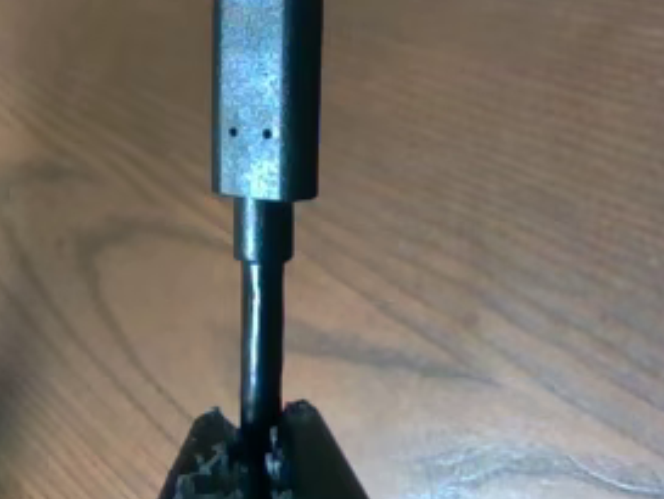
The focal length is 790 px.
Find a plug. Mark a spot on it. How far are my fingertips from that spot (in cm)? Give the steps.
Where the fingertips would meet: at (234, 478), depth ≈ 9.5 cm
Plug: at (268, 96), depth ≈ 8.8 cm
Ahead = object depth - fingertip depth = 8.8 - 9.5 = -0.7 cm
Right of the fingertips ≈ 0.4 cm
Down from the fingertips ≈ -4.5 cm
Straight-line distance = √(ahead² + right² + down²) = √((-0.7)² + 0.4² + (-4.5)²) = 4.6 cm
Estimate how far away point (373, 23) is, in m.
0.33
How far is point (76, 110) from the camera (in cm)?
42.8
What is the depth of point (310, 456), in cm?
8.1
